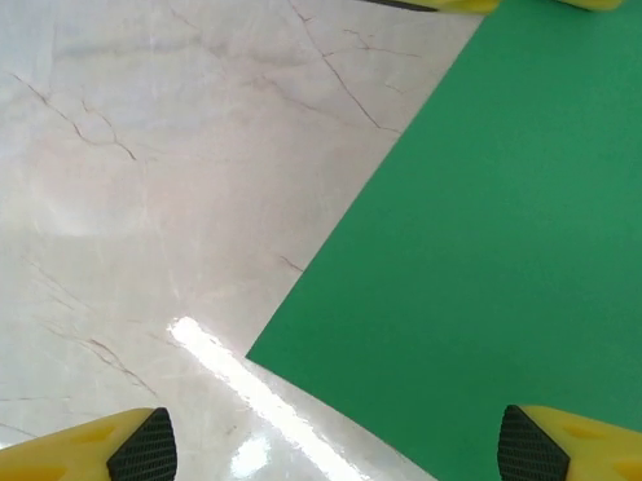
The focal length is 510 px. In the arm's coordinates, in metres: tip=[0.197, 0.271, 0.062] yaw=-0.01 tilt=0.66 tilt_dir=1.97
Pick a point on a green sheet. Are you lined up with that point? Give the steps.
Green sheet: at (542, 250)
Going straight down, the gripper lands at: (393, 391)
Gap right in the picture ≈ 0.041 m
Gap up in the picture ≈ 0.036 m
Picture right, in the arm's axes = (cos(yaw), sin(yaw)) = (cos(-0.01), sin(-0.01)) = (1.000, -0.010)
Picture up, in the arm's axes = (-sin(yaw), cos(yaw)) = (0.010, 1.000)
Move = gap right * picture right + gap up * picture up = 0.041 * (1.000, -0.010) + 0.036 * (0.010, 1.000) = (0.041, 0.036) m
New position = tip + move = (0.197, 0.271) + (0.041, 0.036) = (0.238, 0.307) m
Length of the move = sqrt(0.041^2 + 0.036^2) = 0.055 m
Lined up (within 0.02 m)? 0.055 >= 0.02, so no
